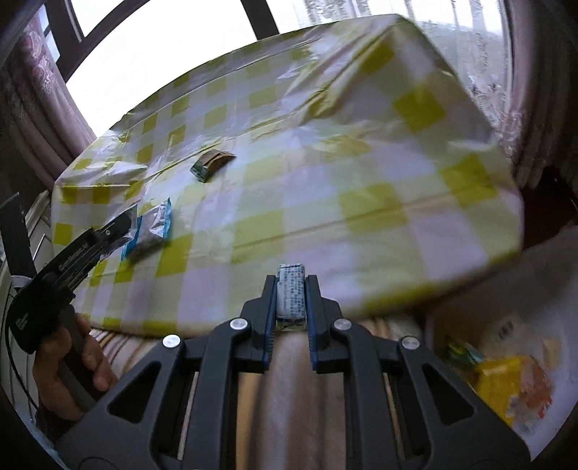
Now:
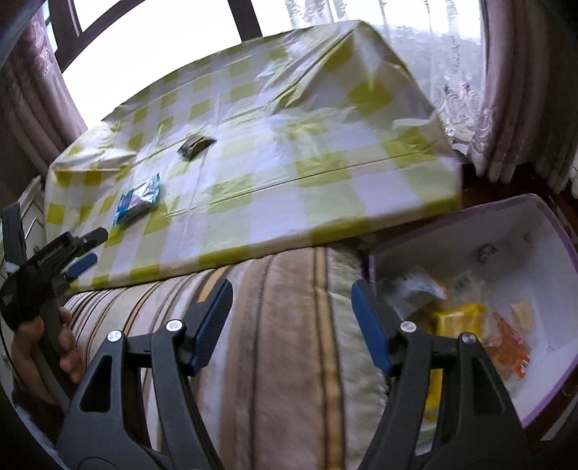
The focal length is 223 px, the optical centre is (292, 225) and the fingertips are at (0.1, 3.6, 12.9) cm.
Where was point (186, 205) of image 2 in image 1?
[204, 245]
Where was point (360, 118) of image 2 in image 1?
[408, 135]
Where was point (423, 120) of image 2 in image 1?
[483, 145]
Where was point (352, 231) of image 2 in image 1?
[414, 299]
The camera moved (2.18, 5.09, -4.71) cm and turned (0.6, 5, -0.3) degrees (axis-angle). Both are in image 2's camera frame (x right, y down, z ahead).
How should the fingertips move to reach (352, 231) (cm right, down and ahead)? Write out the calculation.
In image 1: (414, 299)
Lens distortion: too large to triangulate
Estimated depth ≈ 19.6 cm
Right of the camera ≈ 5.5 cm
Down from the camera ≈ 0.5 cm
From the fingertips = (right, down, depth) − fingertips = (5.5, 0.5, 19.6) − (0.1, 3.6, 12.9) = (5.4, -3.1, 6.7) cm
Between the fingers? no
